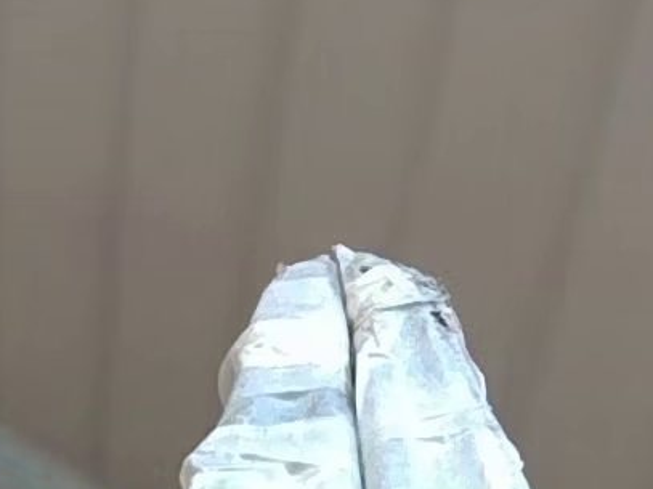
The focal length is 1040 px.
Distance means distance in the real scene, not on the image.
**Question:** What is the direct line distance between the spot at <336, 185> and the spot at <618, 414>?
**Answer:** 6.9 inches

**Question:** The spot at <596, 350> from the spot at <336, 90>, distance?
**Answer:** 6.8 inches

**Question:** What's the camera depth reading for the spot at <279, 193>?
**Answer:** 20.2 inches

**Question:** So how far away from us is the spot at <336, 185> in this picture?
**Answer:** 19.9 inches

